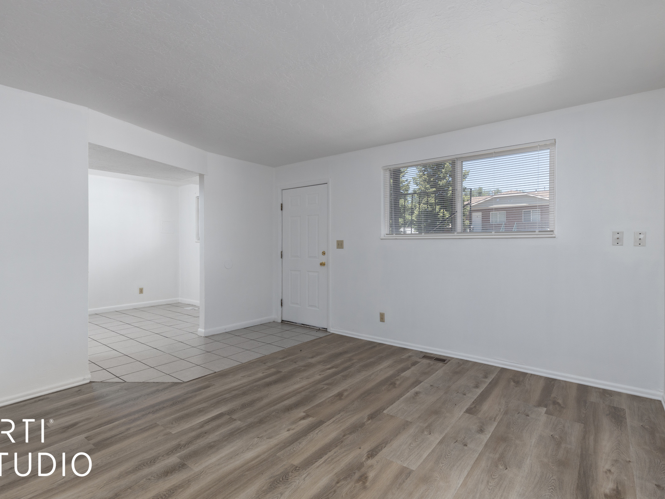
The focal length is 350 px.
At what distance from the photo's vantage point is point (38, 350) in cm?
293

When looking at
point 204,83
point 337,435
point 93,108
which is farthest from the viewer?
point 93,108

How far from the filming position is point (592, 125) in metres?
2.97

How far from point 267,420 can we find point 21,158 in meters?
2.86

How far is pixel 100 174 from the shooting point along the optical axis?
640 centimetres

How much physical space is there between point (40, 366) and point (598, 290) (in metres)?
4.80

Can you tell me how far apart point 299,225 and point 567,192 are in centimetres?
352

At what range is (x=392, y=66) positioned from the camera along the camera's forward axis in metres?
2.43

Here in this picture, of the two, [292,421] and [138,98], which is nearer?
[292,421]

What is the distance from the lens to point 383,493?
5.68 ft

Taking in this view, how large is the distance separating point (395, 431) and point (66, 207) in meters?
3.29

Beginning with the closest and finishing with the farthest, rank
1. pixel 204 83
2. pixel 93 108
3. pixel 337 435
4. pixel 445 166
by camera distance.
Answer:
pixel 337 435, pixel 204 83, pixel 93 108, pixel 445 166

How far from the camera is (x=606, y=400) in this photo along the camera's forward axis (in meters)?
2.69

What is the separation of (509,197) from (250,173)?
3.62 meters

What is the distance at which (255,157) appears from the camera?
5.00 metres

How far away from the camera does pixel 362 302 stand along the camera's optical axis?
4620mm

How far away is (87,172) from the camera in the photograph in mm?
3171

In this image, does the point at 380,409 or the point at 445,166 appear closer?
the point at 380,409

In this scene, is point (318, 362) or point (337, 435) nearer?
point (337, 435)

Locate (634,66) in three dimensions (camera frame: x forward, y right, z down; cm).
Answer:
(236, 211, -128)

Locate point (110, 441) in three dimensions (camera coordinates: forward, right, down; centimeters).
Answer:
(223, -141, 122)

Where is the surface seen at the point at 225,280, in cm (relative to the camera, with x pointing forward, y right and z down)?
(497, -153, 45)

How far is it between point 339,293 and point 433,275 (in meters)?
1.45
